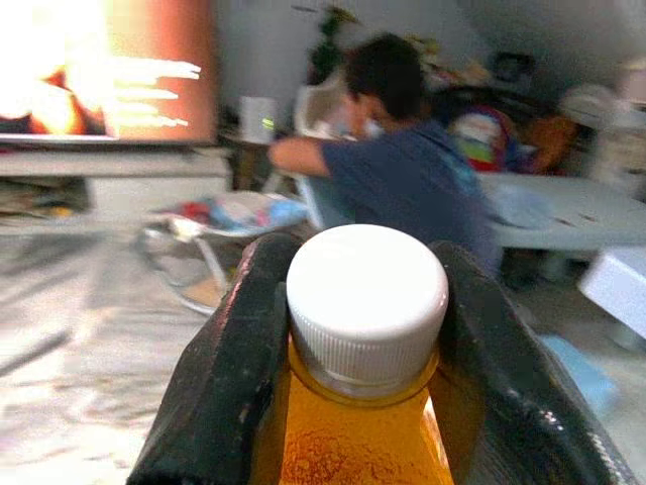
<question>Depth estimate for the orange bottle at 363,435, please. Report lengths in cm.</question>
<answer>The orange bottle at 363,435 sits about 7.8 cm away.</answer>
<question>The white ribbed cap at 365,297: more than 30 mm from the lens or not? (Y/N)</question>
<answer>Y.</answer>
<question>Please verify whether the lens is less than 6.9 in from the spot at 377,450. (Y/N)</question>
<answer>Y.</answer>
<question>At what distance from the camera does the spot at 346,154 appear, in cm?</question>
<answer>The spot at 346,154 sits about 87.3 cm away.</answer>
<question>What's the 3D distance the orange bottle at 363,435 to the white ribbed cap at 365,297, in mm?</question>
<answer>Approximately 31 mm.</answer>
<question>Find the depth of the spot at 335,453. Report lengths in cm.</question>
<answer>I'd estimate 8.0 cm.</answer>
